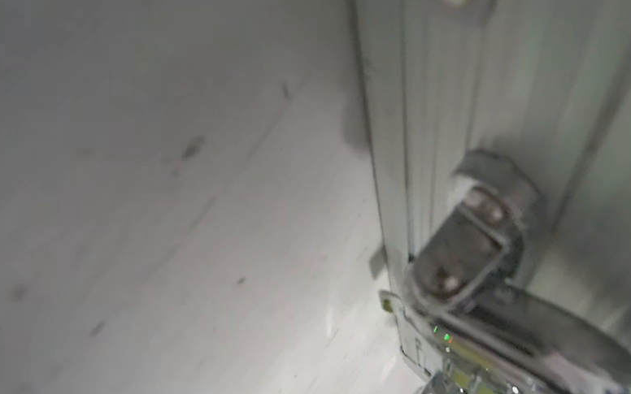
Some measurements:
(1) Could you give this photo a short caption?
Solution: Blurry close-up of a metal fitting beside a scuffed surface
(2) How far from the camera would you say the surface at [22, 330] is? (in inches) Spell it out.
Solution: two inches
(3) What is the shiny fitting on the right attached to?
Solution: It is attached to the grooved, pale metallic panel.
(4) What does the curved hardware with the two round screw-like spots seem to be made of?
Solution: Shiny, silvery metal
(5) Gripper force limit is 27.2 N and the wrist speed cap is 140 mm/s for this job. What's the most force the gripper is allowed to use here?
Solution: The gripper force limit is 27.2 N.
